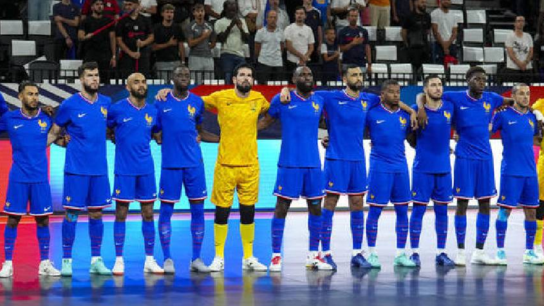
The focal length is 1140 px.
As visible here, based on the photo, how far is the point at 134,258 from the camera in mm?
14412

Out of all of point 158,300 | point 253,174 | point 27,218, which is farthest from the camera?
point 27,218

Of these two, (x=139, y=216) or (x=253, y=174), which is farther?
(x=139, y=216)

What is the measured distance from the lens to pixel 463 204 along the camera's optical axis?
1421cm

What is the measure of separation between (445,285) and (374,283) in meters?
0.77

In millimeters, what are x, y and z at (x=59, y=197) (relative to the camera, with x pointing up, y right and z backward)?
(-770, -3686, -19614)

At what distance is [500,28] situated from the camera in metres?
26.3

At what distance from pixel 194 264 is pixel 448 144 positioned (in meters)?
3.48

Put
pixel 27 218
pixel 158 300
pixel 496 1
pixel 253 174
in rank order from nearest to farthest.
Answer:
pixel 158 300, pixel 253 174, pixel 27 218, pixel 496 1

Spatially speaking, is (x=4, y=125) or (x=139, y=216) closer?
(x=4, y=125)

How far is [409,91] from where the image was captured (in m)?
20.8

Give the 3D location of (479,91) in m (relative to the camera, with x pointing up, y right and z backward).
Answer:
(0.76, 2.54, -14.03)

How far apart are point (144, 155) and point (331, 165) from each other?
2.26 metres

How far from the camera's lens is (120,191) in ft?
42.7

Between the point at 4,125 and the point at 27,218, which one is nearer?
the point at 4,125

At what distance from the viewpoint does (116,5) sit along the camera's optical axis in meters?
20.4

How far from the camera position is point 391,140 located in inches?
539

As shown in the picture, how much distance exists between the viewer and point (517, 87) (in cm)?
1423

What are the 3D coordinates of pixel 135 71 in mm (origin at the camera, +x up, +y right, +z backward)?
(1436, -2396, -19908)

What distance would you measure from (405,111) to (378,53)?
30.3 ft

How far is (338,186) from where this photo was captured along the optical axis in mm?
13580

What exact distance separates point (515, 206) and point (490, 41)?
35.5ft

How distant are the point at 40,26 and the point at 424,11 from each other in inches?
311
